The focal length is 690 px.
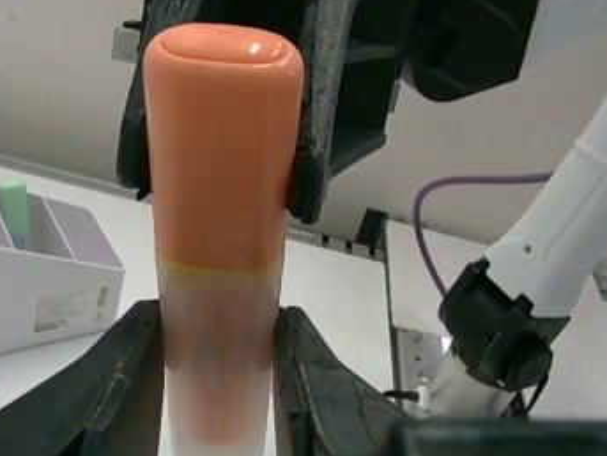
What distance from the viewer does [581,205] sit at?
1.583ft

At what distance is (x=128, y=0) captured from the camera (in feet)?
2.419

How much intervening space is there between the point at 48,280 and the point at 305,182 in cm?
46.5

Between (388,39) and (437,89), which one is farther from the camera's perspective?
(437,89)

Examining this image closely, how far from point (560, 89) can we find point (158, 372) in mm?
740

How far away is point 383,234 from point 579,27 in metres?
0.545

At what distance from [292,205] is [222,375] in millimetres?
39

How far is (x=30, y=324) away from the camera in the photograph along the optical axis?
1.796ft

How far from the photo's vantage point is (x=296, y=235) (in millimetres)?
856

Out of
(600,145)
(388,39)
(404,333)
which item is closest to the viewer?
(388,39)

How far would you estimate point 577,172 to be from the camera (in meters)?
0.484

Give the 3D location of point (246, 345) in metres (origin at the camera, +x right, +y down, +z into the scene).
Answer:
(-0.011, 0.022, 0.129)

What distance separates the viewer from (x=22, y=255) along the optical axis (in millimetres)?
498

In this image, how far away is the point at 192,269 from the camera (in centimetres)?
11.7

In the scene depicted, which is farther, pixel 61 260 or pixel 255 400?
pixel 61 260

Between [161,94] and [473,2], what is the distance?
0.198 m

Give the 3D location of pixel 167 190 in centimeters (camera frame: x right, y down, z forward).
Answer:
(-2.2, -0.6, 10.9)

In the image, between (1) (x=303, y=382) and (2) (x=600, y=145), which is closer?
(1) (x=303, y=382)

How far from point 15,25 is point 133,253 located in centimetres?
29.9

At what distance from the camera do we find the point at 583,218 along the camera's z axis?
484mm

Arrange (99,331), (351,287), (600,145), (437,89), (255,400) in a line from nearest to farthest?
(255,400) < (437,89) < (600,145) < (99,331) < (351,287)

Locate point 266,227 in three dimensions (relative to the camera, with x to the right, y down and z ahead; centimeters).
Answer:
(-0.6, 0.0, 11.4)

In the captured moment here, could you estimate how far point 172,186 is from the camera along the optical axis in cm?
10.8
